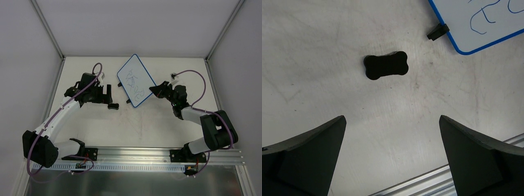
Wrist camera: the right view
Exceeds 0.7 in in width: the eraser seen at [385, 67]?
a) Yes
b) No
a)
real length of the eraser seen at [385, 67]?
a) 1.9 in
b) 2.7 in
b)
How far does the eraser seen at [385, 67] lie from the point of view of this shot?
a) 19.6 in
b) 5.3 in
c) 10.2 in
c)
